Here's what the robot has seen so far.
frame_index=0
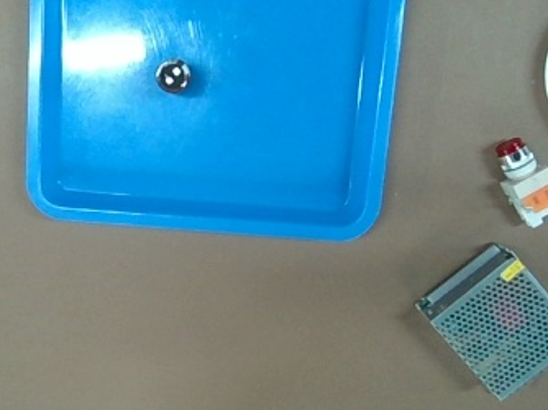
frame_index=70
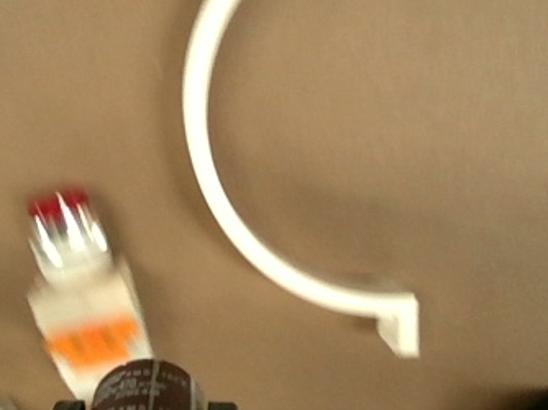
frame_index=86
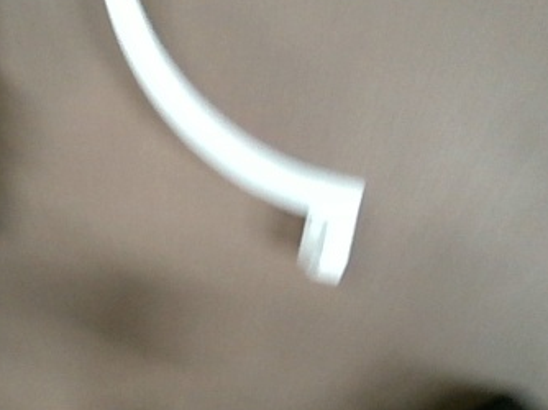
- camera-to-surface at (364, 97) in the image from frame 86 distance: 19.7 cm
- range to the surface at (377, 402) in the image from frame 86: 21.9 cm
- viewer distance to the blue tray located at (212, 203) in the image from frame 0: 62.3 cm
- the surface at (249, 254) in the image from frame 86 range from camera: 20.0 cm
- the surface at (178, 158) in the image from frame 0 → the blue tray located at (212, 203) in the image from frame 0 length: 5.5 cm
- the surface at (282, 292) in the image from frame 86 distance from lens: 20.5 cm
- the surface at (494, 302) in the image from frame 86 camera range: 21.8 cm
